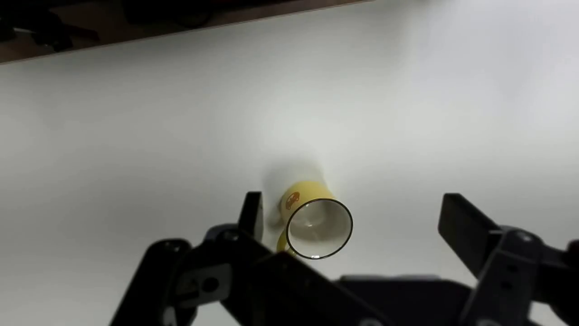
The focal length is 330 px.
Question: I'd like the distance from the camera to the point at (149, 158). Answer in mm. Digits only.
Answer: 474

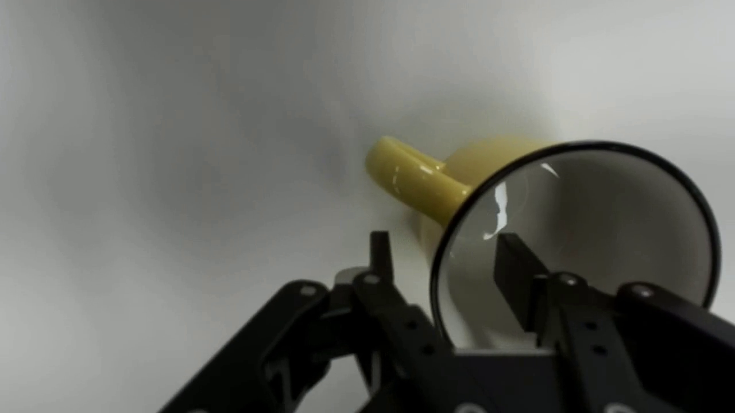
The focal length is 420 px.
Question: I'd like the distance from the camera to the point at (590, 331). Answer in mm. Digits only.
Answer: 94

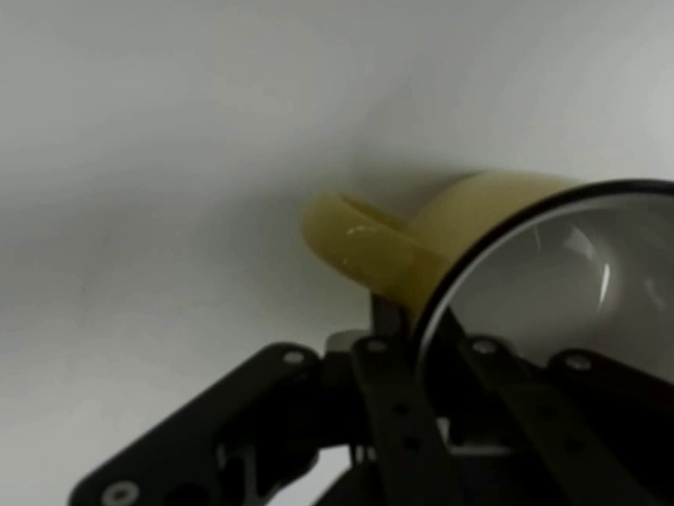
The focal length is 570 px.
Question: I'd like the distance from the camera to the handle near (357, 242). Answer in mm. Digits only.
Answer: 156

